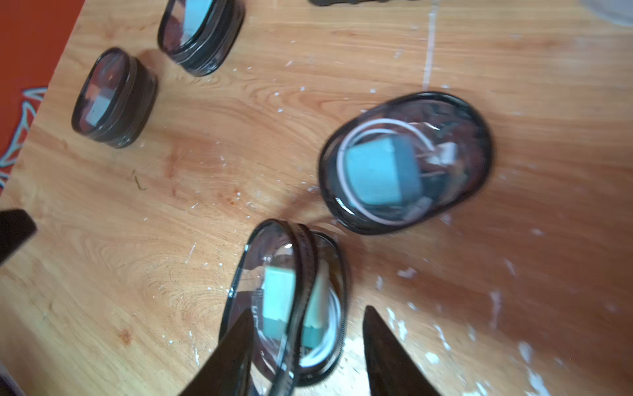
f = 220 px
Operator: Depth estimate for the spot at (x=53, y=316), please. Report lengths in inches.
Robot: 10.2
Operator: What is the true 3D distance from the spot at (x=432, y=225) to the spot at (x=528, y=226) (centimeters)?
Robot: 5.5
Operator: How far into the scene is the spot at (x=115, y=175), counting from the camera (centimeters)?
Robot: 27.0
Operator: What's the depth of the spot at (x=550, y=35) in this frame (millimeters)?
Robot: 156
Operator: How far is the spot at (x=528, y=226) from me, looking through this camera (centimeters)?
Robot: 14.1
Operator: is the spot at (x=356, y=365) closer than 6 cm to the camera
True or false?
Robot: false
